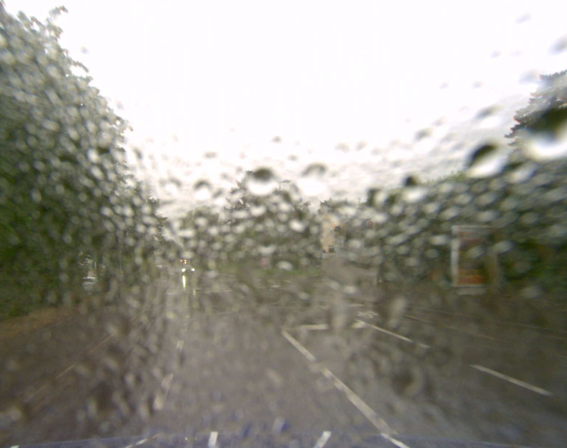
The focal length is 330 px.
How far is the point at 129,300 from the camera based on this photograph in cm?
1254

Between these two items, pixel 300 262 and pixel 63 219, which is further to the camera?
pixel 300 262

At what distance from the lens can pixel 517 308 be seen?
9285mm

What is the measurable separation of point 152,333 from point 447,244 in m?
10.5

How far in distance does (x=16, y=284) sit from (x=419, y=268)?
45.8ft

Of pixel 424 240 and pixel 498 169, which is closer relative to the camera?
pixel 498 169

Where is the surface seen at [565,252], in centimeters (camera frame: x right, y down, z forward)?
(675, 83, 989)

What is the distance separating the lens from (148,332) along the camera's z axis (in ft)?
24.3

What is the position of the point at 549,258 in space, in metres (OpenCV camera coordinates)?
(6.56, 1.00, 10.11)

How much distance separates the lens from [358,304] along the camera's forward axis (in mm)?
11278

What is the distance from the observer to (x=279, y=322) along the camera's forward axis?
8.27 meters

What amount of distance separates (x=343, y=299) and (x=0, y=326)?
10809 mm

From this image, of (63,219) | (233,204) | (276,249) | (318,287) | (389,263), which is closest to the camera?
(63,219)

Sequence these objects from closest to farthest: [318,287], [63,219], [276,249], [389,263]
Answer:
[63,219] → [389,263] → [318,287] → [276,249]

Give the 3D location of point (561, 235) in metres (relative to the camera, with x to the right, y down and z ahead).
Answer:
(6.48, 0.40, 9.67)

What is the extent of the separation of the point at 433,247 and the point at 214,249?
62.0m

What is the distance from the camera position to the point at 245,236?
4760 centimetres

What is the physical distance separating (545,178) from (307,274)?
1948cm

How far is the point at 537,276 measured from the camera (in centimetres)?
1068

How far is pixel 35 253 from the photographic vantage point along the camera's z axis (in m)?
7.16

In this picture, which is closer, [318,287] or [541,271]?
[541,271]

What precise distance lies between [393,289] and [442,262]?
78.6 inches

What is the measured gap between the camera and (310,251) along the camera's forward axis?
30492 mm
